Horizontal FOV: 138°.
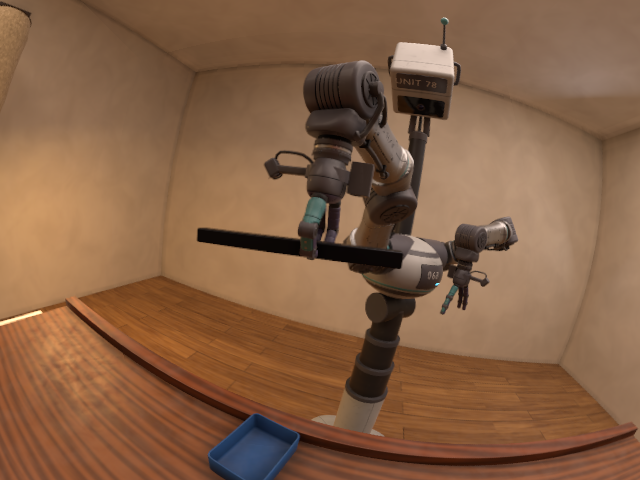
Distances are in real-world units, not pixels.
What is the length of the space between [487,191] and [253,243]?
2496 millimetres

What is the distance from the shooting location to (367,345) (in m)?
0.772

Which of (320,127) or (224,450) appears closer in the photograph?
(320,127)

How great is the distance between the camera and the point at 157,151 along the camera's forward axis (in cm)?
252.9

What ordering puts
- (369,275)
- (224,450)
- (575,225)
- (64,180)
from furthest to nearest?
(575,225) > (64,180) > (369,275) > (224,450)

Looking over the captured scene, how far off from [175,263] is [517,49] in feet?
13.299

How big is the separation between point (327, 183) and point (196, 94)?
339.1 centimetres

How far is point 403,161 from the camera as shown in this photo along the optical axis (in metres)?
0.333

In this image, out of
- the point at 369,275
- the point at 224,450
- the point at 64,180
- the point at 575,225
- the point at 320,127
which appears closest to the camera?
the point at 320,127

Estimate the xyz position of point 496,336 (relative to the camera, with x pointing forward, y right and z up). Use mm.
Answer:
(2165, 1800, -984)

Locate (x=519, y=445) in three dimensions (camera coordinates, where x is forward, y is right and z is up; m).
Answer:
(0.306, 0.400, -0.412)

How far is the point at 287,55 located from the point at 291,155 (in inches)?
42.72

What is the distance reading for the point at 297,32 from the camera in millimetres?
1804

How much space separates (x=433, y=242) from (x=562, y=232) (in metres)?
2.441

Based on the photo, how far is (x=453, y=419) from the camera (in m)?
1.327

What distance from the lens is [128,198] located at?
2282mm

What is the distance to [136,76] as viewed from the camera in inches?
73.86

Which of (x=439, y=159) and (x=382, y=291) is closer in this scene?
(x=382, y=291)

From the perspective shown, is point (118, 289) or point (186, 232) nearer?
point (118, 289)

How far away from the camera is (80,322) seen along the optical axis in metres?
0.489

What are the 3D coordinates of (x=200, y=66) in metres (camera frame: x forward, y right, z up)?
(2.522, -1.457, 2.116)

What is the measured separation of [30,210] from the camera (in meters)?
1.186

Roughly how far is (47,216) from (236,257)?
6.465 feet
